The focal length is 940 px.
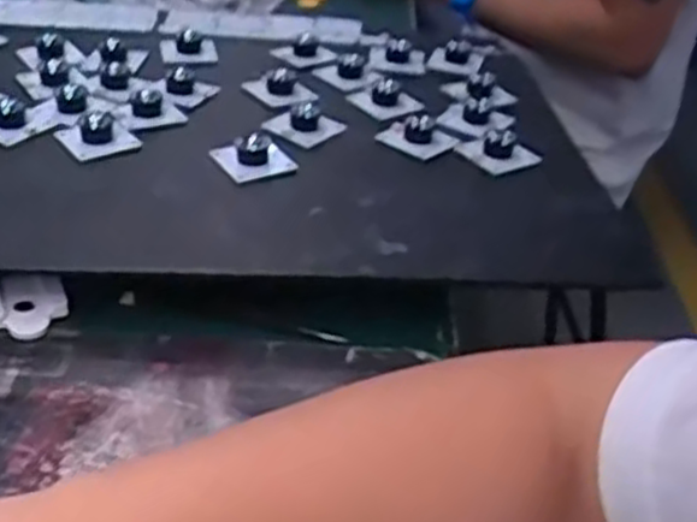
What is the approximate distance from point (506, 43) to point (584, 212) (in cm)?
48.4

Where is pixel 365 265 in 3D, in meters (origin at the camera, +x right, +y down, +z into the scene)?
(0.009, 0.002, 0.516)

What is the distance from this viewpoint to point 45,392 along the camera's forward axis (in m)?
0.46

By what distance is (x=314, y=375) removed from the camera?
485 mm

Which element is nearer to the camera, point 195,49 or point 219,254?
point 219,254

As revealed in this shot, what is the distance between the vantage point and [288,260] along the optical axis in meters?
0.51

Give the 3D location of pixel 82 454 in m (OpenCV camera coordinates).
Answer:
(-0.121, 0.088, 0.427)

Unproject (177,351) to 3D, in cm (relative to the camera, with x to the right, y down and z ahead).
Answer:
(-9.0, 4.8, 49.4)

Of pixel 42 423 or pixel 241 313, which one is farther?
pixel 241 313

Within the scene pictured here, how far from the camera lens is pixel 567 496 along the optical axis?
0.31m

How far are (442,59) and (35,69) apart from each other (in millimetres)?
325

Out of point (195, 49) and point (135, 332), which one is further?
point (195, 49)

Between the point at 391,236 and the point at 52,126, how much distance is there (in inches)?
9.75

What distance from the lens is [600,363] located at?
0.34m

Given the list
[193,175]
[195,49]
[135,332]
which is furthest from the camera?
[195,49]

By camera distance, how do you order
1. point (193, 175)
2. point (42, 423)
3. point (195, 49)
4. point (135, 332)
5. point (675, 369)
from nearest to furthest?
point (675, 369), point (42, 423), point (135, 332), point (193, 175), point (195, 49)

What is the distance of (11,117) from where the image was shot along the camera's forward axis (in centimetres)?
61.6

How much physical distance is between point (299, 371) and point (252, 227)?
0.10m

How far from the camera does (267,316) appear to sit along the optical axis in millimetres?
506

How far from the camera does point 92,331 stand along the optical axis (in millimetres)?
502

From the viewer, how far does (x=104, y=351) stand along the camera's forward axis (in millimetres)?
491

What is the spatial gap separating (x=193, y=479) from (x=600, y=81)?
0.89m

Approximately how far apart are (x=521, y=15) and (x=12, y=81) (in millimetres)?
637
